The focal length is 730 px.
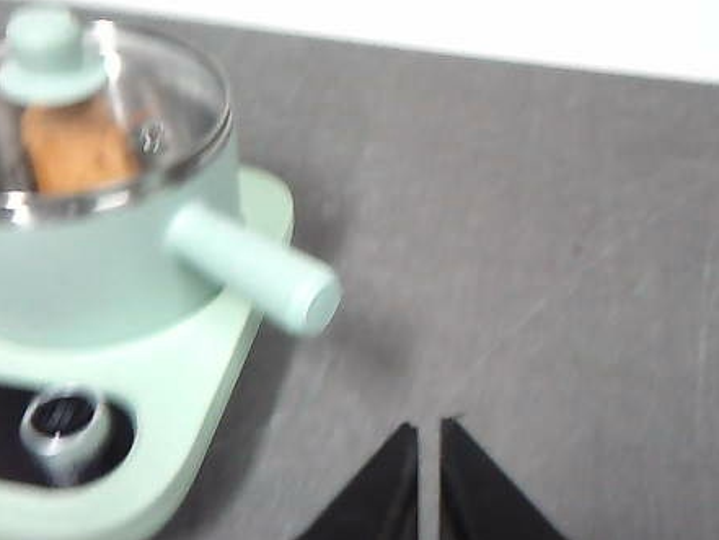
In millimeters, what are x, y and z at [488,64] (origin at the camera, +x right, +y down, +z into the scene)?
(130, -208, 735)

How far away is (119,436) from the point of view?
1.116ft

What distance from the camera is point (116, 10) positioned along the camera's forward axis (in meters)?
0.788

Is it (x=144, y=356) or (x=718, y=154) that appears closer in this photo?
(x=144, y=356)

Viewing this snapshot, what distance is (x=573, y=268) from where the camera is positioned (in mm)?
512

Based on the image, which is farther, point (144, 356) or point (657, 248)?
point (657, 248)

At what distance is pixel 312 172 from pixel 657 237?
27.3 cm

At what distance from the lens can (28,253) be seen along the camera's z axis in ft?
1.101

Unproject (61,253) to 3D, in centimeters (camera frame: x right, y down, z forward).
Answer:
(-13.0, -0.7, 33.7)

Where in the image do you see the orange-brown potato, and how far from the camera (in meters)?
(75, 150), 0.364 meters

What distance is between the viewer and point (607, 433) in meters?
0.410

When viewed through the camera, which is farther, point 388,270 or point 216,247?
point 388,270

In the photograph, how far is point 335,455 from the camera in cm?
39.9

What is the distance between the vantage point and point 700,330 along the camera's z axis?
469mm

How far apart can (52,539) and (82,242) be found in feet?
0.405

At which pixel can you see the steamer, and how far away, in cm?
(72, 265), 34.2 cm

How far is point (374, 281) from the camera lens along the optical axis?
1.635ft

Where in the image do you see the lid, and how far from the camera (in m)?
(62, 84), 0.351 m

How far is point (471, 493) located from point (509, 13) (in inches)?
27.59

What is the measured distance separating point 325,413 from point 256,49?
44.2 cm
